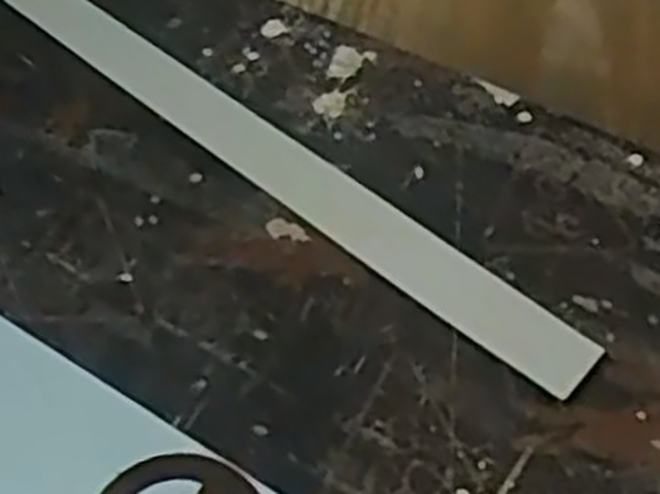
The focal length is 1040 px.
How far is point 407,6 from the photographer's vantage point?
0.665 meters

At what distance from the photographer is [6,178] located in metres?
0.583

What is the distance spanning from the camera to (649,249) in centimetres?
54.8

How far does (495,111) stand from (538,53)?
0.063 meters

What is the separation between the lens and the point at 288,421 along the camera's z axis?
496 mm

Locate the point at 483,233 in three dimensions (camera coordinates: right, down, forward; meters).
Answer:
(0.080, -0.008, 0.553)

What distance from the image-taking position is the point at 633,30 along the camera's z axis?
0.590m

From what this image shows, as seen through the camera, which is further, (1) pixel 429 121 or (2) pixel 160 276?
(1) pixel 429 121

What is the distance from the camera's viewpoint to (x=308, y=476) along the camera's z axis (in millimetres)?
480

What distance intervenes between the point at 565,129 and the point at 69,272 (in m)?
0.286

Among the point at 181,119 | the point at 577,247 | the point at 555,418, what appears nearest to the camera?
the point at 555,418

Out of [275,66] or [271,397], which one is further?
[275,66]

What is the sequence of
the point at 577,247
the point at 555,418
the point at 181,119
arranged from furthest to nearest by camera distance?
the point at 181,119
the point at 577,247
the point at 555,418

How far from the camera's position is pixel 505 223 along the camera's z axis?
0.557 metres

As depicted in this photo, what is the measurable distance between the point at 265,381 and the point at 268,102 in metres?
0.181

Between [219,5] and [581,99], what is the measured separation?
235 millimetres

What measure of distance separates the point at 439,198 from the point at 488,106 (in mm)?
73

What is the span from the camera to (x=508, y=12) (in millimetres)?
626

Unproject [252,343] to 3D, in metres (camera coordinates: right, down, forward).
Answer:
(-0.039, 0.048, 0.517)

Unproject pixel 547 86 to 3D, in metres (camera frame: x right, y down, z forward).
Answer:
(0.135, -0.100, 0.651)

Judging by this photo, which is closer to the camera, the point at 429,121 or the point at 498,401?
the point at 498,401

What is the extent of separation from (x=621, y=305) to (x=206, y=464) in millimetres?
219

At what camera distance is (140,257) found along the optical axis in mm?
549
